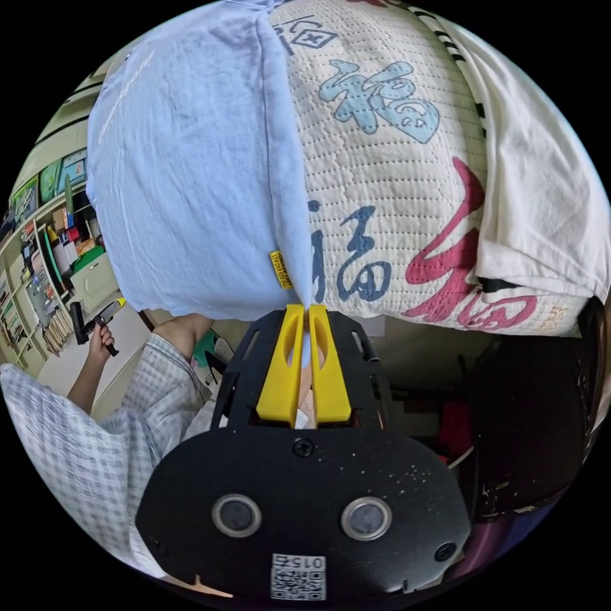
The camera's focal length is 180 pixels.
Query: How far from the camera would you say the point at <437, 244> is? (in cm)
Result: 12.2 centimetres
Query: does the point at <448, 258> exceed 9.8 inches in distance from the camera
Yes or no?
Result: no
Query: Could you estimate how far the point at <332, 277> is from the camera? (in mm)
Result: 185 millimetres
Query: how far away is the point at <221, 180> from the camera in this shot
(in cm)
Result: 14.3 centimetres
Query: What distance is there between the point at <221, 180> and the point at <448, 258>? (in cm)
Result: 22.8 centimetres
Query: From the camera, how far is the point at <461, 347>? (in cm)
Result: 75.2 centimetres
